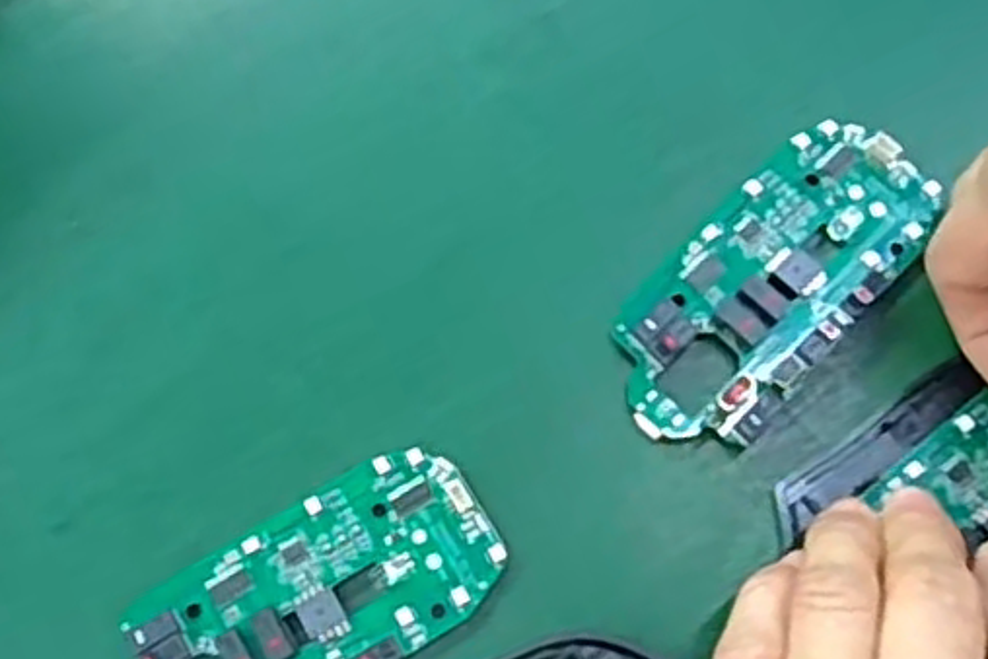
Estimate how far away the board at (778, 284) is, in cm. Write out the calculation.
Edges: (899, 143), (639, 429)
Physical span ≈ 9.7 cm
Span in the image = sqrt((899 - 639)^2 + (429 - 143)^2) = 387 px
Focal length ≈ 1140 px
Depth = focal length * physical span / span in the image = 1140 * 9.7 / 387 = 28.6 cm
